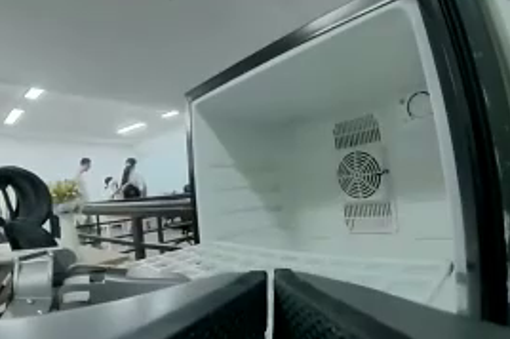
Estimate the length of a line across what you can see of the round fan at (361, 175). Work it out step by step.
Real size ≈ 7.7 cm
Endpoints: (339, 165), (380, 185)
Size in pixels = √((380 − 339)² + (185 − 165)²) = 46 px
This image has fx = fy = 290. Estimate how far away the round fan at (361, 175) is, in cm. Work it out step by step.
Depth = focal length × real size ÷ size in pixels = 290 × 7.7 ÷ 46 = 48.5 cm
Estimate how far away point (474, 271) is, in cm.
15.4
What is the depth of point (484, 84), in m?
0.156
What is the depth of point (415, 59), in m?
0.332
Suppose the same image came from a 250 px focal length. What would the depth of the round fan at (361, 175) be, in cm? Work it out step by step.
Depth = focal length × real size ÷ size in pixels = 250 × 7.7 ÷ 46 = 41.8 cm
